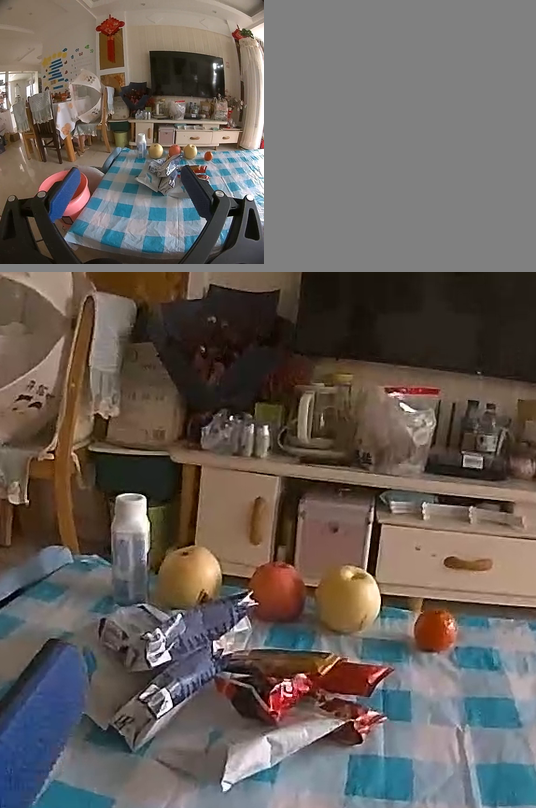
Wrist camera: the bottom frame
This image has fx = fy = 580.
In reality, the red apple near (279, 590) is 7 centimetres wide.
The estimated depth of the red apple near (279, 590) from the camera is 68 centimetres.
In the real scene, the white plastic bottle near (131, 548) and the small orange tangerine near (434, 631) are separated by 38 centimetres, point to point.
